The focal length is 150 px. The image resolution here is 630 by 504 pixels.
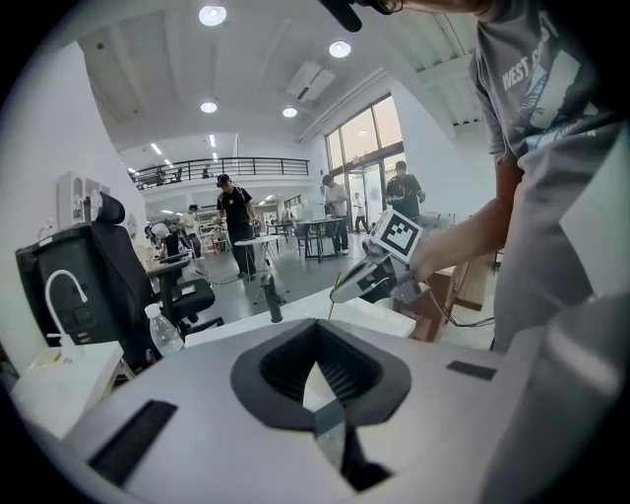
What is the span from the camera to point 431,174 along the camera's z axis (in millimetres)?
2681

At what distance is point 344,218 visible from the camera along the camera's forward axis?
2832 mm

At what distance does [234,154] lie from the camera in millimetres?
5137

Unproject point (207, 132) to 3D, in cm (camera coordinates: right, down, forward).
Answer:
(-425.6, -464.3, 421.3)

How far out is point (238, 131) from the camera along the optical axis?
4768mm

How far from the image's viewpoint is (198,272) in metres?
2.740

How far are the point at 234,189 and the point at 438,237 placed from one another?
2446mm

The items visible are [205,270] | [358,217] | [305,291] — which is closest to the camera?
[305,291]

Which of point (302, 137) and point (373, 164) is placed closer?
point (373, 164)

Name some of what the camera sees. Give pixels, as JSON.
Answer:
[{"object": "spoon", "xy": [333, 303]}]

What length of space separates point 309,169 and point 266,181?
2331 mm

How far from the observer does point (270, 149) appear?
5.643m

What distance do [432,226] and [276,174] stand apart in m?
6.039

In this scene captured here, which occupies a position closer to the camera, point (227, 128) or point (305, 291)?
point (305, 291)

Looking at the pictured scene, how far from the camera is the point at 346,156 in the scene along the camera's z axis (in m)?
5.128

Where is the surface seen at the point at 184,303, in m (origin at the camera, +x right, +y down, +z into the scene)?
(-0.747, 0.316, 0.667)

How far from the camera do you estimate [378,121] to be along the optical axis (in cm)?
360.2

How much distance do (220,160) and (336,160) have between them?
4.668 metres
